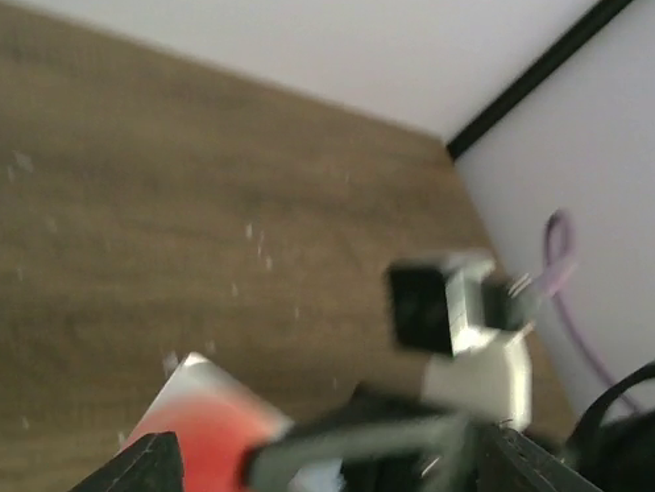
lens-to-surface at (646, 44) distance:
79.5 cm
distance camera to the surface at (62, 164):
50.5 cm
depth of the surface at (310, 457):
16.5 cm
the surface at (212, 98) range from camera:
69.3 cm
farthest of the surface at (476, 170) and the surface at (600, 380):
the surface at (476, 170)
range to the surface at (348, 464):
20.1 cm
point-to-point distance the surface at (646, 44)–the surface at (348, 464):
85.8 cm
